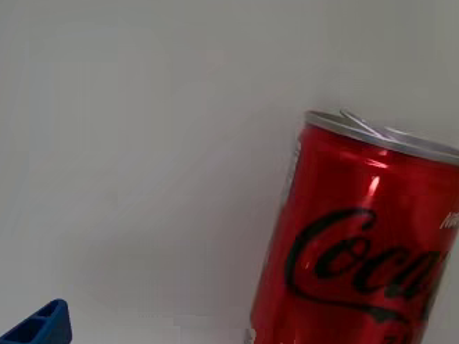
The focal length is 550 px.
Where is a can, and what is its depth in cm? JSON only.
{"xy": [357, 254], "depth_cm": 14.0}
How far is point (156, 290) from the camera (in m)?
0.19
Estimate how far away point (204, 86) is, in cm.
17.8
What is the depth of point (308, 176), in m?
0.15
